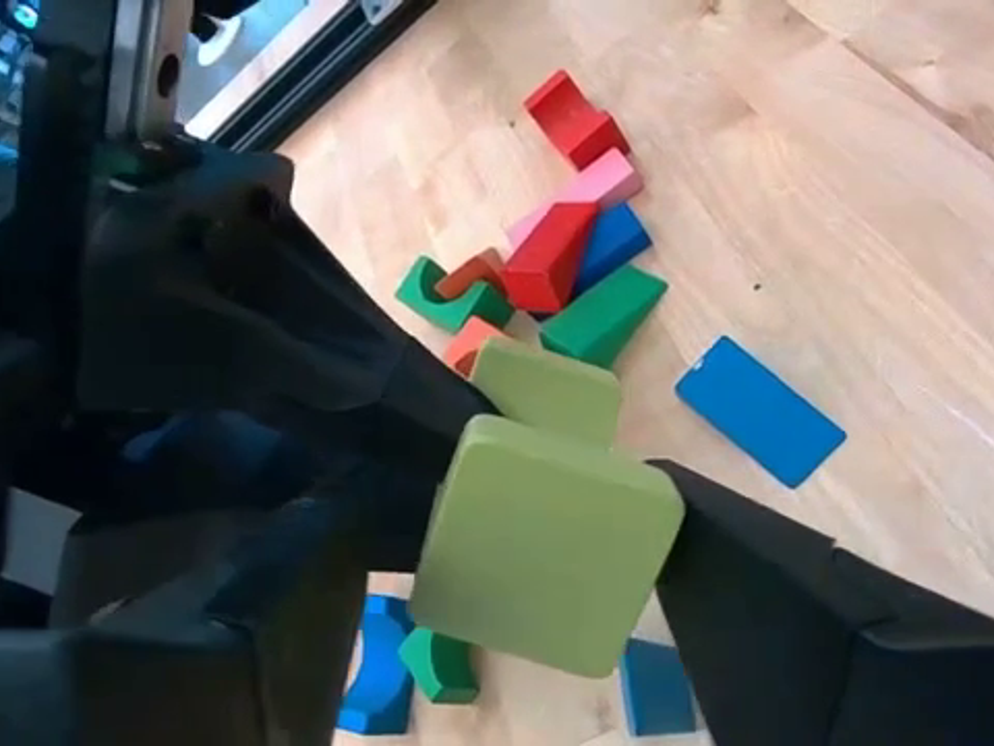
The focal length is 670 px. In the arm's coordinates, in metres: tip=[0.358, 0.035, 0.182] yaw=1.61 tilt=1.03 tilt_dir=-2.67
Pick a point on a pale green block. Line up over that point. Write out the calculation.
Pale green block: at (539, 543)
Spot straight below the gripper: (514, 496)
Gap right in the picture: about 0.012 m
Gap up in the picture: about -0.013 m
Picture right, in the arm's axes = (cos(yaw), sin(yaw)) = (cos(1.61), sin(1.61)) = (-0.039, 0.999)
Picture up, in the arm's axes = (-sin(yaw), cos(yaw)) = (-0.999, -0.039)
Move = gap right * picture right + gap up * picture up = 0.012 * (-0.039, 0.999) + (-0.013) * (-0.999, -0.039) = (0.013, 0.012) m
New position = tip + move = (0.358, 0.035) + (0.013, 0.012) = (0.371, 0.047) m
Distance to move = sqrt(0.013^2 + 0.012^2) = 0.018 m
Lined up to begin with (within 0.02 m)? 0.018 < 0.02, so yes
